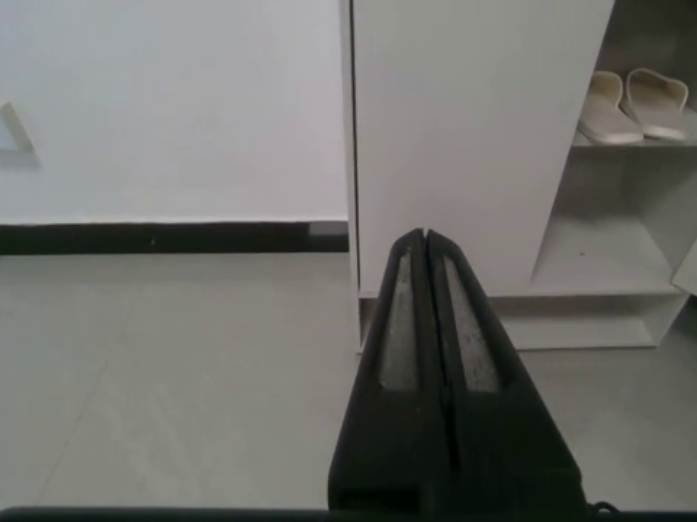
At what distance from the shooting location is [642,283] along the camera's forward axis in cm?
61.4

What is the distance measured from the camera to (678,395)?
2.075 feet

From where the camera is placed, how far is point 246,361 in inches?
27.60

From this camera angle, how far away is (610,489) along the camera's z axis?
54.9 centimetres

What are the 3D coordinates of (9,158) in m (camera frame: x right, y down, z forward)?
(-0.510, -0.155, 0.767)

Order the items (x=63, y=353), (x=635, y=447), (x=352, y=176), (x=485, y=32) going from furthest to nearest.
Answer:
1. (x=63, y=353)
2. (x=635, y=447)
3. (x=352, y=176)
4. (x=485, y=32)

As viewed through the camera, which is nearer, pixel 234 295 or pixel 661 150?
pixel 661 150

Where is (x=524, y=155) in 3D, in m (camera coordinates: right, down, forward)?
(0.179, -0.107, 0.472)

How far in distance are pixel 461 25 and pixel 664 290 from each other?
0.454 metres

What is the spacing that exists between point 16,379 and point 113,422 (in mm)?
178

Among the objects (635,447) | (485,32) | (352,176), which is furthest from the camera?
(635,447)

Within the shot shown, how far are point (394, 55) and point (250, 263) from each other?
518 mm

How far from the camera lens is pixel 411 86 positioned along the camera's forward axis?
1.393 ft

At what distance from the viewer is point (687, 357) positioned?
0.677 meters

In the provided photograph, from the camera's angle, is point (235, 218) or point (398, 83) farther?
point (235, 218)

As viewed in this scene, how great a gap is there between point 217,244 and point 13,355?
33.1cm

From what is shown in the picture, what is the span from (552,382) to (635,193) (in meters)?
0.324

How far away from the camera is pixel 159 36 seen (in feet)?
2.114

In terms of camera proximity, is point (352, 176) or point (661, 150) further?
point (661, 150)

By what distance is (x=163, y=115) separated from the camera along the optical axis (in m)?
0.715

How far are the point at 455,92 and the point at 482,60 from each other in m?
0.035

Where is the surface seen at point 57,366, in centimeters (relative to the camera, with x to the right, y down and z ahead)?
(-41.4, 15.1, 71.6)

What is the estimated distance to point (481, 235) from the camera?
54.0cm
